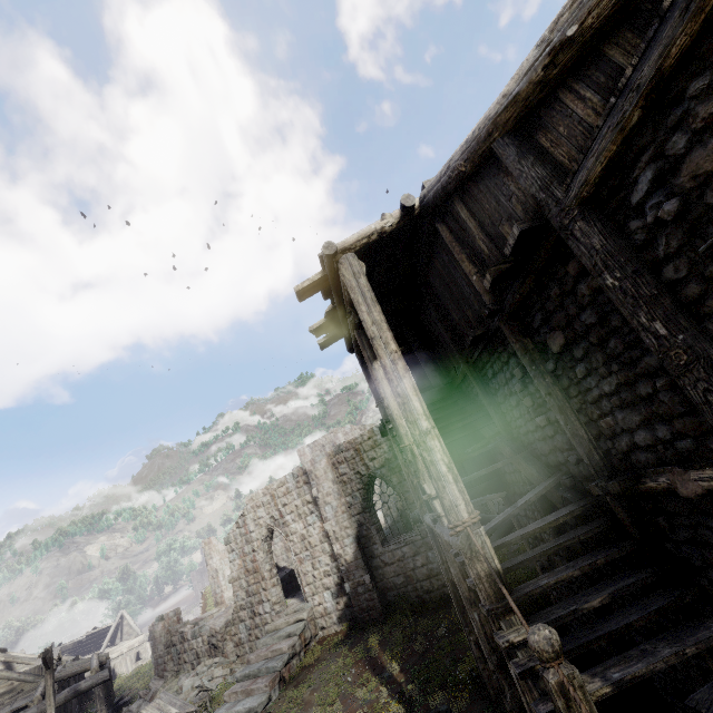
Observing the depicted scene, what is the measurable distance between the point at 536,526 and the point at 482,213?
4.84m

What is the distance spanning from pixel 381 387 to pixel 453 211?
3963mm

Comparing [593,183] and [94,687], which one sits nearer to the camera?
[593,183]

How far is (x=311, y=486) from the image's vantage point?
1812cm

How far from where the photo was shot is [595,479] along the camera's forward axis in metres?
5.26

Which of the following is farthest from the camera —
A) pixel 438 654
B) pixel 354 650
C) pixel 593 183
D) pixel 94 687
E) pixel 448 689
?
pixel 94 687

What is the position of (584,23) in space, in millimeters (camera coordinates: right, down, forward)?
(1827, -2667, 2859)

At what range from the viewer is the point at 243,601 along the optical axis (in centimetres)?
1878

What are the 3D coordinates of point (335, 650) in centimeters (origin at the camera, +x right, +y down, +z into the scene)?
(-84, 1191, 1446)

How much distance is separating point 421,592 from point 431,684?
500 centimetres

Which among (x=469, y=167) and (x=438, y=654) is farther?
(x=438, y=654)

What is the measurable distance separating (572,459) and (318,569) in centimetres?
1539

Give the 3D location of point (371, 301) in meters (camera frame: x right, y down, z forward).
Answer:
(0.27, -1.01, 6.50)

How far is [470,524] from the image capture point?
15.9ft

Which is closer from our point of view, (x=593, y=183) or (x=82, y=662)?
(x=593, y=183)

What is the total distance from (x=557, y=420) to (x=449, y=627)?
10.6m

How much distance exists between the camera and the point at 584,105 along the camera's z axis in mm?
3295

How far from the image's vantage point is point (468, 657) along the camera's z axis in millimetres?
10133

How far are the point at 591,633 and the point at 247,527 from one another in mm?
18814

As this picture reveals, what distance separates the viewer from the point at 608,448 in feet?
15.4

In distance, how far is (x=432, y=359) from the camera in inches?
425

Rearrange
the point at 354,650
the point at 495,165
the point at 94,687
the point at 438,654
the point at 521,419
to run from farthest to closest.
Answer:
the point at 94,687
the point at 354,650
the point at 438,654
the point at 521,419
the point at 495,165

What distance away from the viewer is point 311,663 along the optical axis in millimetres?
14414
